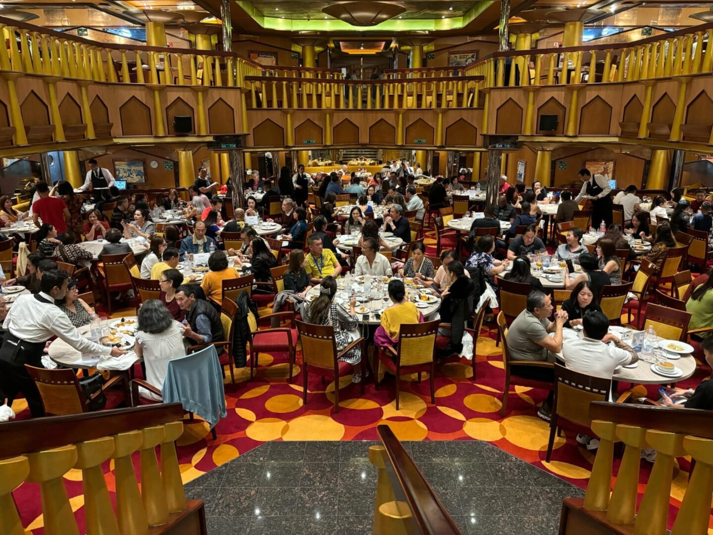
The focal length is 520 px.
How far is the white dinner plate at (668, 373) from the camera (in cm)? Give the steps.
Opposite edges: (650, 368), (683, 373)
Actual size ≈ 25.8 cm
Size in the image = √((683 − 650)² + (373 − 368)²) = 33 px
Depth = focal length × actual size ÷ size in the image = 520 × 25.8 ÷ 33 = 406.5 cm
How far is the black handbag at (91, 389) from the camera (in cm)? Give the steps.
Opposite edges: (90, 376), (100, 409)
Actual size ≈ 28.7 cm
Size in the image = √((100 − 90)² + (409 − 376)²) = 34 px
Depth = focal length × actual size ÷ size in the image = 520 × 28.7 ÷ 34 = 438.9 cm
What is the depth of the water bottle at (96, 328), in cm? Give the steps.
Opposite edges: (96, 314), (94, 342)
Actual size ≈ 26.0 cm
Size in the image = √((96 − 94)² + (342 − 314)²) = 28 px
Depth = focal length × actual size ÷ size in the image = 520 × 26.0 ÷ 28 = 482.9 cm
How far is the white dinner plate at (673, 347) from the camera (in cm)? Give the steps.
Opposite edges: (659, 342), (692, 351)
Actual size ≈ 29.5 cm
Size in the image = √((692 − 659)² + (351 − 342)²) = 34 px
Depth = focal length × actual size ÷ size in the image = 520 × 29.5 ÷ 34 = 451.2 cm
